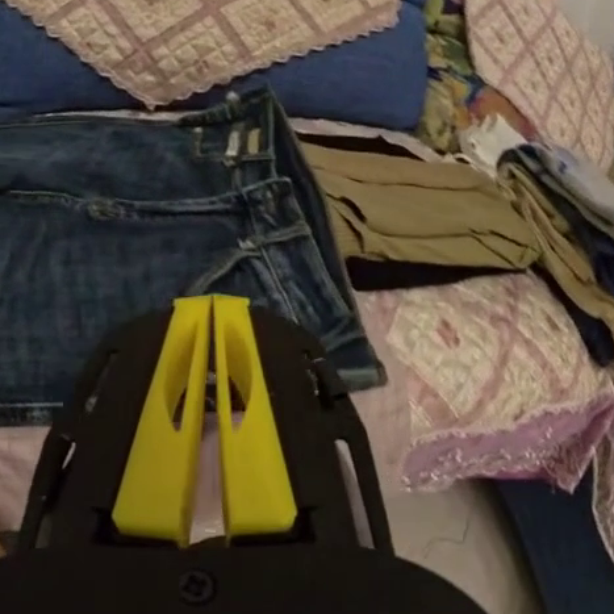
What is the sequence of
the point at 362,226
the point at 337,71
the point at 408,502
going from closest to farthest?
1. the point at 362,226
2. the point at 337,71
3. the point at 408,502

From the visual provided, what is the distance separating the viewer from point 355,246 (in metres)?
0.516

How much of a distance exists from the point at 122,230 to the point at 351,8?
0.887 m

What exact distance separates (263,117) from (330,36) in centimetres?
40.6

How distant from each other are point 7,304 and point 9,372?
92mm

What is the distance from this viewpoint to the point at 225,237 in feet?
1.599

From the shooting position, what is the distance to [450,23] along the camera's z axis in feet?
3.343

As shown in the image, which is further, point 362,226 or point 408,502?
point 408,502

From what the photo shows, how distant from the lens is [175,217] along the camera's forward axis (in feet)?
1.594

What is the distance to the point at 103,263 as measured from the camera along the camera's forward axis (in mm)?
400

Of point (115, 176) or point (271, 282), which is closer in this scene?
point (271, 282)

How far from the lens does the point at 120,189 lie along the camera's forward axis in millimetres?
514

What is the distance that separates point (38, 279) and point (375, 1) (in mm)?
1091

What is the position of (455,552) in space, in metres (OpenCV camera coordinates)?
(0.513, 0.769, 1.007)

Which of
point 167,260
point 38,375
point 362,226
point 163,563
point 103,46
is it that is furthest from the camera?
point 103,46

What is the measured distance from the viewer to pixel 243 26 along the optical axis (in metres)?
0.736

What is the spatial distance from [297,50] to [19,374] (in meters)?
0.930

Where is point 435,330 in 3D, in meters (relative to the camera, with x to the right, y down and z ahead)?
(0.186, 0.033, 0.522)

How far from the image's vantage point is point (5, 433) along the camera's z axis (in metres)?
0.263

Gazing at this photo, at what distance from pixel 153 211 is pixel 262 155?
0.235 metres

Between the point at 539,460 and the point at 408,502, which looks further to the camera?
the point at 408,502

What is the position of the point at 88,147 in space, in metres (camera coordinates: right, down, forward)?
(-0.412, -0.315, 0.591)

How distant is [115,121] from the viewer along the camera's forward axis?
681 mm
